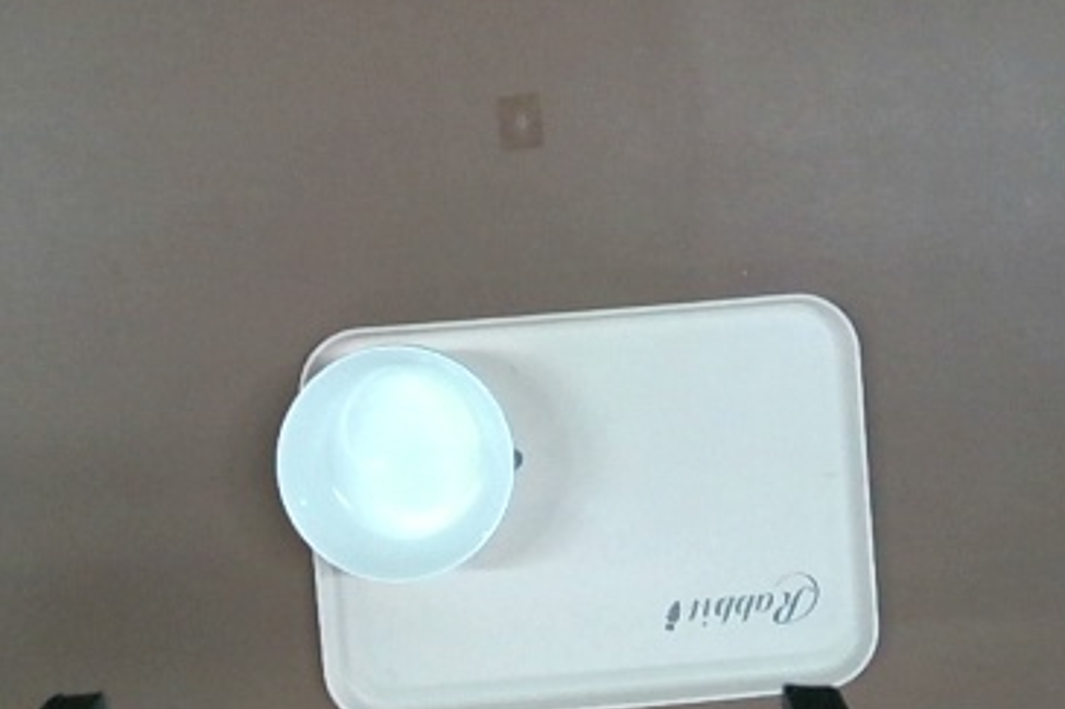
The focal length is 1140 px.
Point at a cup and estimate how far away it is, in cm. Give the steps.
Location: (392, 459)
Edge pixels: (396, 345), (396, 582)
Size in pixels = 582 - 345 = 237 px
True size: about 12.0 cm
Depth = focal length * true size / size in pixels = 1140 * 12.0 / 237 = 57.7 cm
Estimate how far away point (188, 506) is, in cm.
62.0
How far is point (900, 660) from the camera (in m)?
0.630
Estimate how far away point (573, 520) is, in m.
0.624
